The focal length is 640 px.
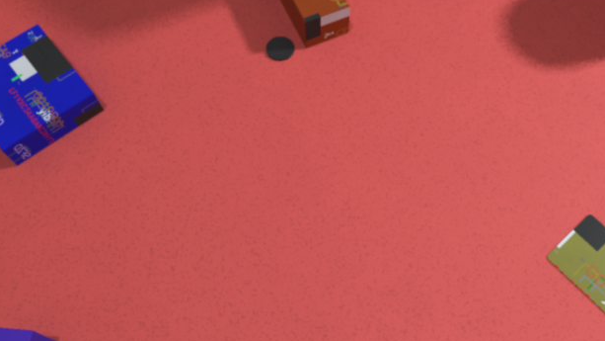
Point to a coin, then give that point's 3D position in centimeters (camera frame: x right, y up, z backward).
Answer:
(280, 48), at (-1.9, 10.6, -56.0)

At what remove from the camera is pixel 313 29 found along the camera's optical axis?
541 mm

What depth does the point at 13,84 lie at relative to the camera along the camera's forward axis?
0.521 meters

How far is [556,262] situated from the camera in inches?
18.64

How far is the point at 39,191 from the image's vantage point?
511 mm

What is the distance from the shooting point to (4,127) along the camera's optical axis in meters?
0.504

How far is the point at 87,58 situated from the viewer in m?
0.563

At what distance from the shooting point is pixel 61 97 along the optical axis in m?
0.514

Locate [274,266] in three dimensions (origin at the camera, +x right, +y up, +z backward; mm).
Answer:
(-20, -72, -480)

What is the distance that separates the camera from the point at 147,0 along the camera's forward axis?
1.930 feet

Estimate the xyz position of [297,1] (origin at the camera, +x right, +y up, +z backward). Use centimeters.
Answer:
(-0.4, 14.2, -53.8)

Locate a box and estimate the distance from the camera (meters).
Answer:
(26, 94), 0.516 meters
